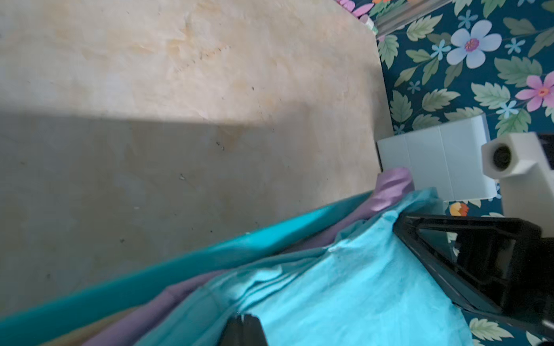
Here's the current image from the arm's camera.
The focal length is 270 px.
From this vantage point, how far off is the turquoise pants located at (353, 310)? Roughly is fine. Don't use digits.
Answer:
fifteen centimetres
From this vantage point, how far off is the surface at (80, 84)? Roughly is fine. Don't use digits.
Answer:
seventeen centimetres
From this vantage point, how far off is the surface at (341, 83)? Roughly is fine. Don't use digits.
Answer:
forty-nine centimetres
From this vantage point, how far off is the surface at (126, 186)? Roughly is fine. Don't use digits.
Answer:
eighteen centimetres
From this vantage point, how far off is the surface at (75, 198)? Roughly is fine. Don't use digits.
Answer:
sixteen centimetres
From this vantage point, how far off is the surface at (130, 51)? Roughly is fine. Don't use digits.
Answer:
twenty centimetres
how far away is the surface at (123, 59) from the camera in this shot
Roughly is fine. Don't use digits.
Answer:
twenty centimetres
